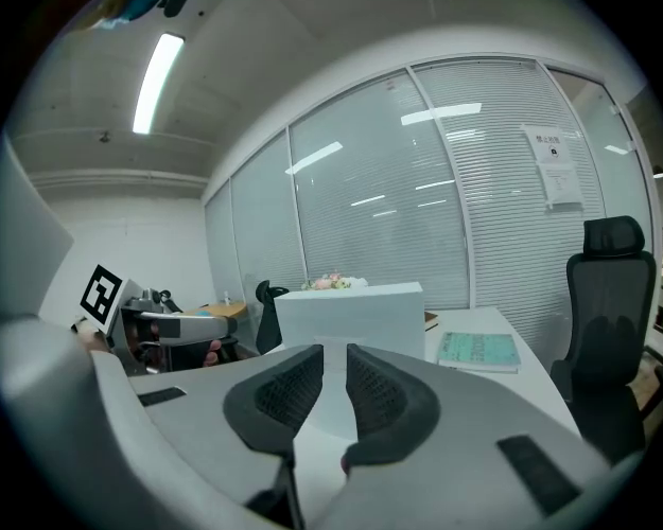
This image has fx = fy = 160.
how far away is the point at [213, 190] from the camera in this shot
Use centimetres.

210.1 cm

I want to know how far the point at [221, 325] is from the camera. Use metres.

0.150 m

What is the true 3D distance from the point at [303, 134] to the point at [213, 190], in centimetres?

189.9 cm

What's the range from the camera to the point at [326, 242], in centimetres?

117.2 cm

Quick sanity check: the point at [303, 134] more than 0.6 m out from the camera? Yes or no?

yes

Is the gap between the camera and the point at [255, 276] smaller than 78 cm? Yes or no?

no

